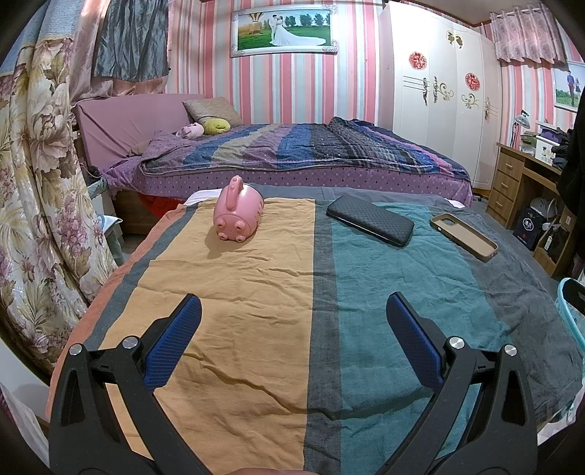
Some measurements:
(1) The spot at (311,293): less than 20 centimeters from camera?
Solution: no
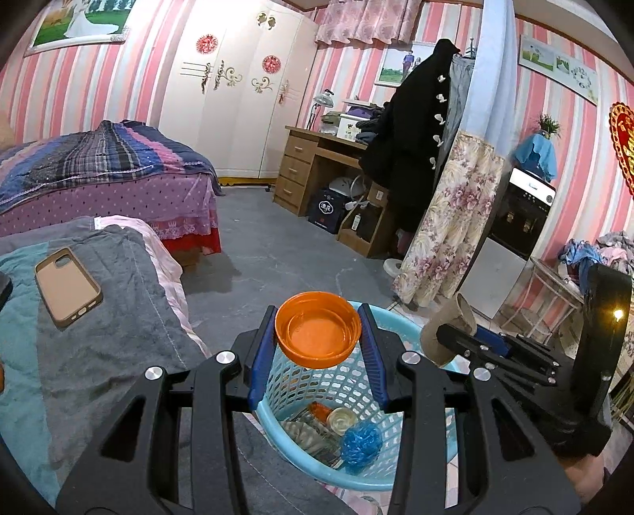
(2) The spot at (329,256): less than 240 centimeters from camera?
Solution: yes
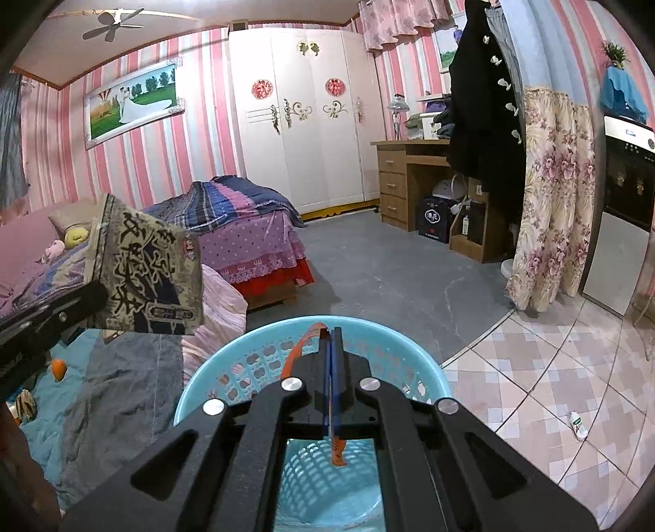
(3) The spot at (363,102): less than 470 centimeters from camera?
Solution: yes
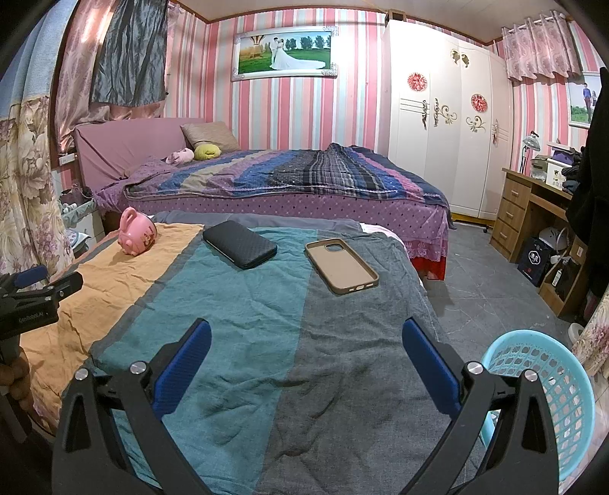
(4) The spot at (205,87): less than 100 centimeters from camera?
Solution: no
